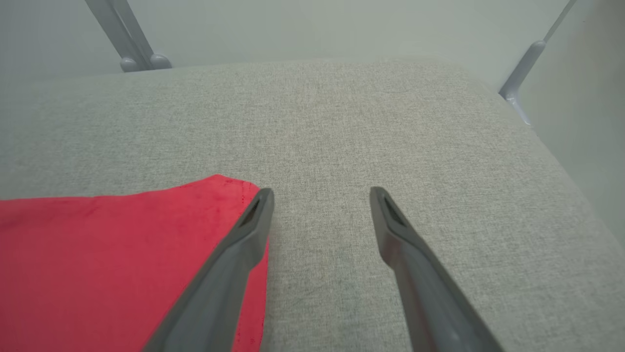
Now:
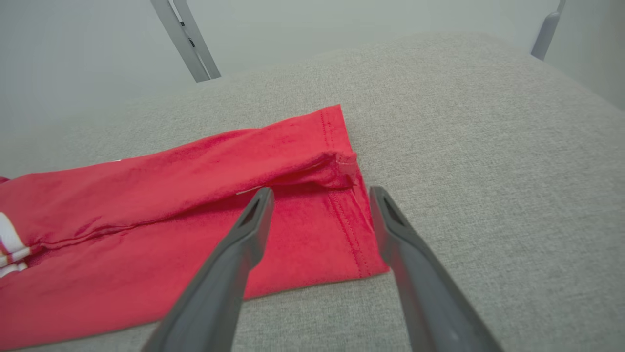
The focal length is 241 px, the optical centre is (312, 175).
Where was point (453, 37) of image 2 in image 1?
[437, 82]
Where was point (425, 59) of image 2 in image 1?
[398, 117]
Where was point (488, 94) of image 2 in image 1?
[471, 206]
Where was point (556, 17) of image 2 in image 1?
[541, 47]
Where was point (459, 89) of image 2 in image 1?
[435, 190]
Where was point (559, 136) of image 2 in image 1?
[552, 310]
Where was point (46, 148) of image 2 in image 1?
out of view
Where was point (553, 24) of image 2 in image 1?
[536, 54]
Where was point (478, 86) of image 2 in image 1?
[460, 187]
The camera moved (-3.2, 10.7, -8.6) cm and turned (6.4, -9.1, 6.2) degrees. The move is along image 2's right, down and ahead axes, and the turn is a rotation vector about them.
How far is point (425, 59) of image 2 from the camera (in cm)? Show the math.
Same point in image 1: (398, 117)
Lens distortion: small
Without the rotation = (398, 117) rotated by (-6.4, 9.1, -6.2) degrees = (436, 130)
Shift in y = 130 - 59 = 71 px
Pixels from centre = 130 - 175 = -45 px
Depth = (focal length * move down - pixels from centre * move ahead) / shift = (241 * 10.7 - (-45) * (-8.6)) / 71 = (2578.7 - 387) / 71 = 2191.7 / 71 = 30.9 cm
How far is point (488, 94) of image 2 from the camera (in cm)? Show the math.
Same point in image 1: (471, 206)
Lens distortion: small
Without the rotation = (471, 206) rotated by (-6.4, 9.1, -6.2) degrees = (541, 217)
Shift in y = 217 - 94 = 123 px
Pixels from centre = 217 - 175 = 42 px
Depth = (focal length * move down - pixels from centre * move ahead) / shift = (241 * 10.7 - 42 * (-8.6)) / 123 = (2578.7 - (-361.2)) / 123 = 2939.9 / 123 = 23.9 cm
